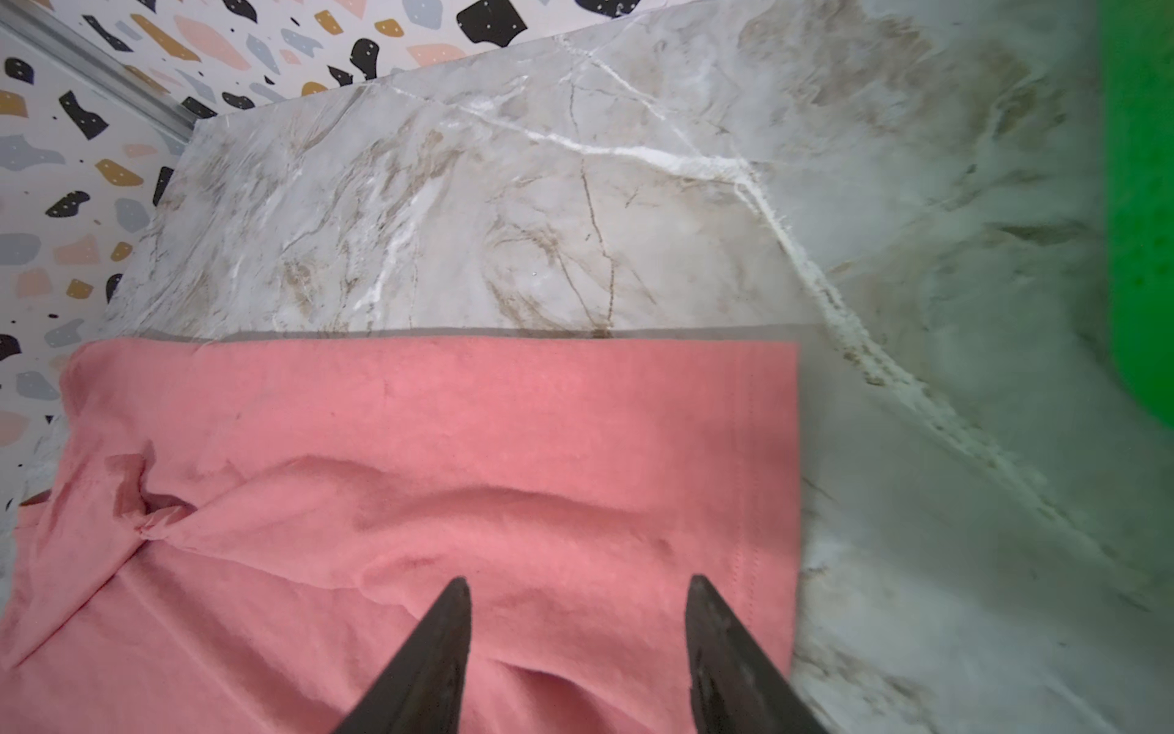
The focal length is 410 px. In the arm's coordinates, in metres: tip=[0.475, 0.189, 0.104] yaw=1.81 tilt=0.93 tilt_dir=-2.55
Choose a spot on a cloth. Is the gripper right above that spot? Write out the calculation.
Cloth: at (283, 487)
Spot straight below the gripper: (655, 574)
Gap right in the picture ≈ -0.225 m
Gap up in the picture ≈ 0.040 m
Picture right, in the arm's axes = (cos(yaw), sin(yaw)) = (cos(1.81), sin(1.81)) = (-0.237, 0.972)
Picture up, in the arm's axes = (-sin(yaw), cos(yaw)) = (-0.972, -0.237)
Move = gap right × picture right + gap up × picture up = -0.225 × (-0.237, 0.972) + 0.040 × (-0.972, -0.237) = (0.014, -0.228) m
Target = tip + move = (0.475, 0.189) + (0.014, -0.228) = (0.489, -0.039) m
Distance to move = √(0.014² + (-0.228)²) = 0.228 m
Lined up (within 0.02 m)? 0.228 ≥ 0.02, so no
